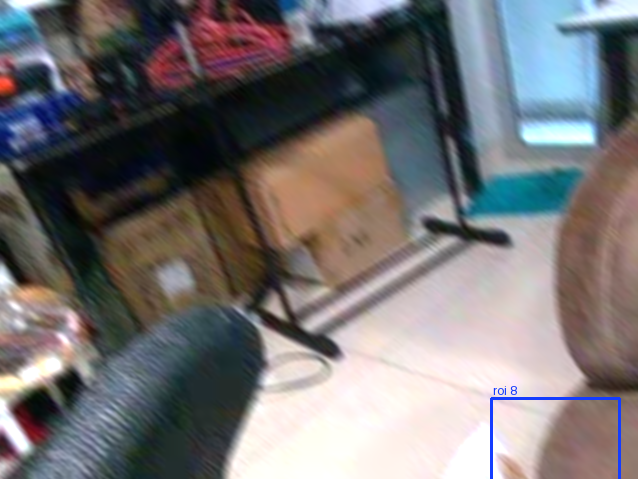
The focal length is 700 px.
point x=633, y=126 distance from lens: 80.3 cm
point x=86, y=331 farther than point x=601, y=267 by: 93.4 cm
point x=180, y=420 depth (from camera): 7.5 cm
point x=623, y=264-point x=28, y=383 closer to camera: point x=623, y=264
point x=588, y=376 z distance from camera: 80.7 cm
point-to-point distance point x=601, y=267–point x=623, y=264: 2.4 cm
